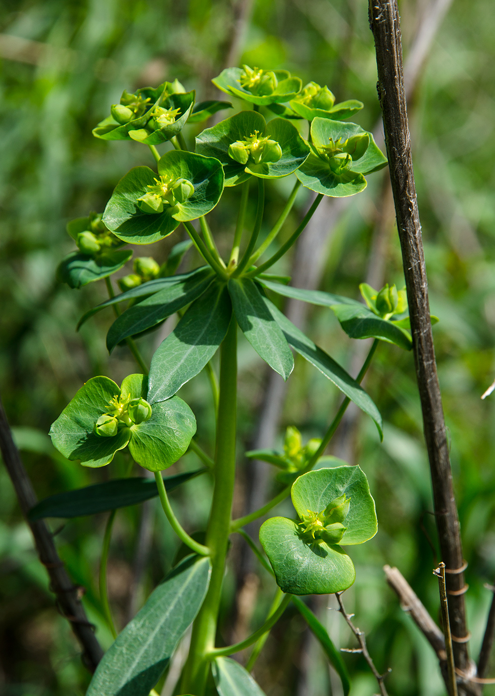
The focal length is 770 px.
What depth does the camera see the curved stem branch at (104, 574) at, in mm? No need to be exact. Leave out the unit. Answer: 164
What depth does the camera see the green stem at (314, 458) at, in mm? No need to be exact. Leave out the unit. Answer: 151
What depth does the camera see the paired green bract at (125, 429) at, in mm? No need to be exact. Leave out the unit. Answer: 130
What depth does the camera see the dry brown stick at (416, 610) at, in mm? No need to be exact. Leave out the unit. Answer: 164
